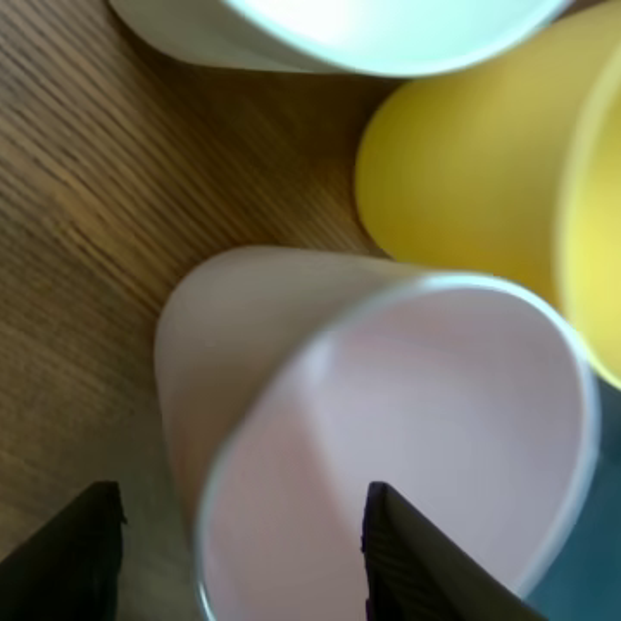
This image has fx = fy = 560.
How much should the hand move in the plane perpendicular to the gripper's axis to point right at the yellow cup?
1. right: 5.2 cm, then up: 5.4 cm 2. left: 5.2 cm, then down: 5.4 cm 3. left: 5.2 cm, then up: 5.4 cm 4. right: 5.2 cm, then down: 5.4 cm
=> 1. right: 5.2 cm, then up: 5.4 cm
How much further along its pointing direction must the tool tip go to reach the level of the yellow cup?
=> 1.6 cm.
